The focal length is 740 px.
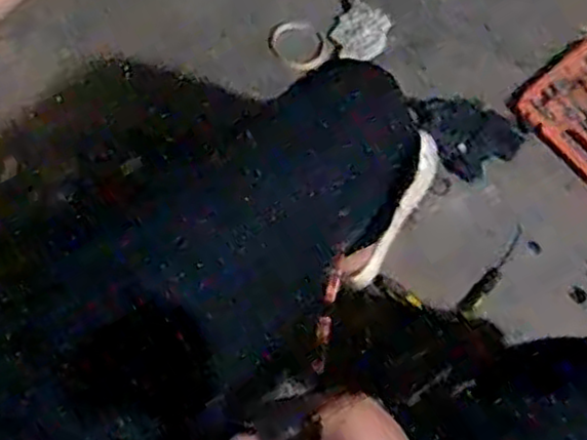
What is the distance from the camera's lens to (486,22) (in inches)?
44.68

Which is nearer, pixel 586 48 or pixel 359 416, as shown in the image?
pixel 359 416

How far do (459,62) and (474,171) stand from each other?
6.98 inches

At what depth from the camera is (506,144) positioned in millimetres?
1067

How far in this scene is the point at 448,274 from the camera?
103.6 centimetres

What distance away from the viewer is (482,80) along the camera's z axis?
1.095 metres

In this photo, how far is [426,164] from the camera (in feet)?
3.463

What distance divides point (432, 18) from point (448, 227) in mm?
339

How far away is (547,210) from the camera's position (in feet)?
3.455

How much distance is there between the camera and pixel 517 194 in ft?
3.482

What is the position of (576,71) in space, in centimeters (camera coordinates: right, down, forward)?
(43.6, -22.9, 109.8)

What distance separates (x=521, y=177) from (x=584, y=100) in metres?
0.162

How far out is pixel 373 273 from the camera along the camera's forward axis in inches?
40.15

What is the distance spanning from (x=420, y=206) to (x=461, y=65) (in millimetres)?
237

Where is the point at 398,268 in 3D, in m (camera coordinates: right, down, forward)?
(0.148, 0.068, 1.028)

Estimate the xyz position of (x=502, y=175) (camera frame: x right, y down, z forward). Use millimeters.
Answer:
(307, -65, 1060)

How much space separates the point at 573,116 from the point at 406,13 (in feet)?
1.003

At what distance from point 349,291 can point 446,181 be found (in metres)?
0.216

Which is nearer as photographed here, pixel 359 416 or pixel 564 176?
pixel 359 416

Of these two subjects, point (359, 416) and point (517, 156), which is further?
point (517, 156)

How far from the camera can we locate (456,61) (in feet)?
3.623
